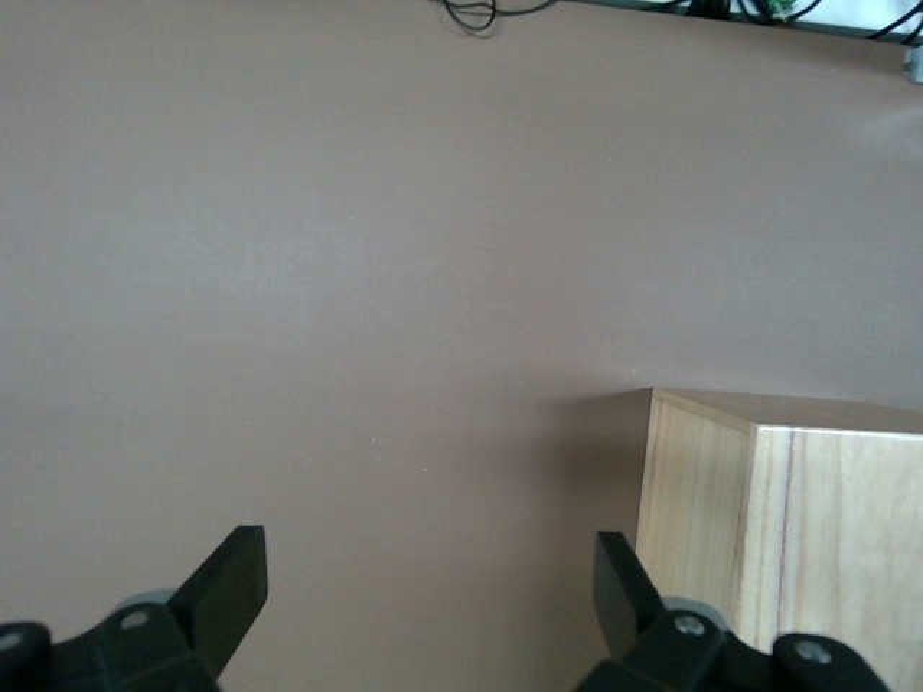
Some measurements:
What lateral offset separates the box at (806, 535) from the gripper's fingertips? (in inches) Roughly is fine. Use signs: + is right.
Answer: 11
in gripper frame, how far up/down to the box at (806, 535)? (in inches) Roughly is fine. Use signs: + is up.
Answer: -4
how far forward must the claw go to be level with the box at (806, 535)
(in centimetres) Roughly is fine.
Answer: 26
